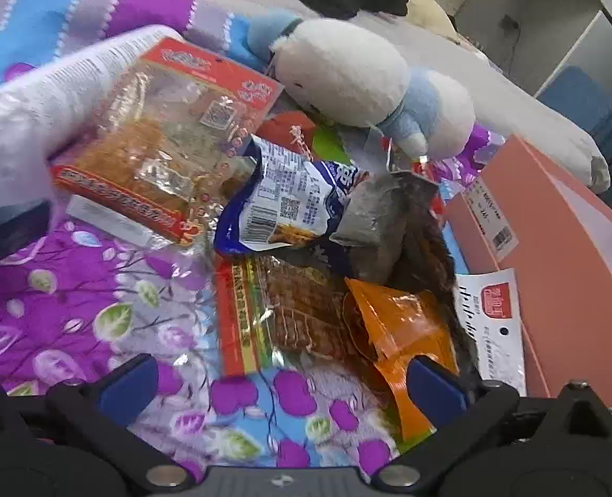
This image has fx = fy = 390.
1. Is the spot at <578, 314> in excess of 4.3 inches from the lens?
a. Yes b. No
a
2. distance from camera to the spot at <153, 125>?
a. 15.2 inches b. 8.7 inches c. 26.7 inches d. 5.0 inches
b
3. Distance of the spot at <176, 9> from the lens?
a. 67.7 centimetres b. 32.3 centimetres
b
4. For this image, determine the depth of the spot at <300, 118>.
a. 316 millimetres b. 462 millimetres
a
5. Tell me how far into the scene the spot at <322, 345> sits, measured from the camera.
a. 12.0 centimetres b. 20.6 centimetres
b
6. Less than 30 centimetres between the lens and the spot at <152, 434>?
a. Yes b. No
a
